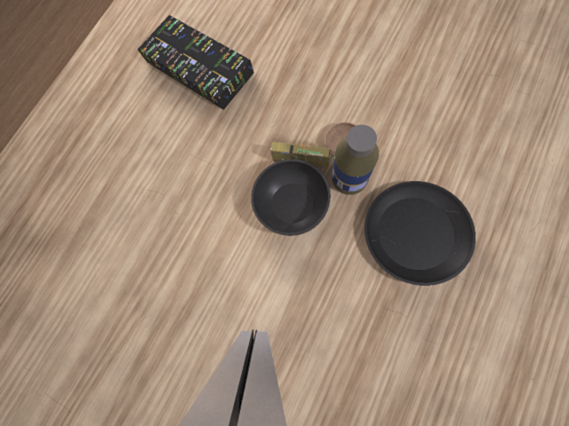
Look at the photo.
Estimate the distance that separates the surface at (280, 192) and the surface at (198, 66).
229 mm

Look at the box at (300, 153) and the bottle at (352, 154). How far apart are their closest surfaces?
9 mm

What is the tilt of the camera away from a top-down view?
16°

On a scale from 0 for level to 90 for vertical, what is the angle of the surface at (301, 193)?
0°

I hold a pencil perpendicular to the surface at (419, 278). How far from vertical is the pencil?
38°

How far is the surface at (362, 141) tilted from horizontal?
0°

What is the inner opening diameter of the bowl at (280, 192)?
94 mm

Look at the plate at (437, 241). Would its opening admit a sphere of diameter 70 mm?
yes

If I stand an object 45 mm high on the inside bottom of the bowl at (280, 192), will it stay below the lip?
no

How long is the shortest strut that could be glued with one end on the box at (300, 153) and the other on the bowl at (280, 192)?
8 mm

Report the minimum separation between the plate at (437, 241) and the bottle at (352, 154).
21 mm

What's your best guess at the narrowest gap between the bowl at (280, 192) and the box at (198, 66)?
134 mm

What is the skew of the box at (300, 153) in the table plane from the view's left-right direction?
10°

